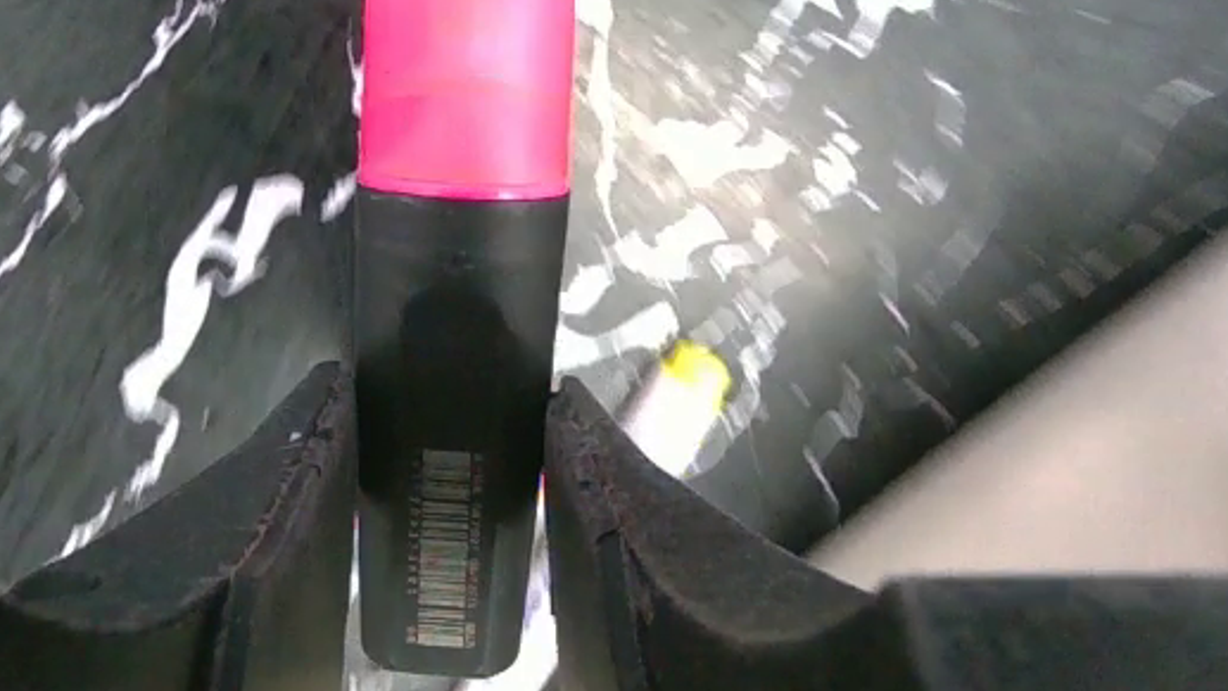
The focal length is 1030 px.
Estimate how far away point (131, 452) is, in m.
0.19
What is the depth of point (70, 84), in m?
0.17
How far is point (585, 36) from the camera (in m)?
0.18
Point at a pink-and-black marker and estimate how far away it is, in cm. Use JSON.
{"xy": [466, 98], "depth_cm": 12.0}
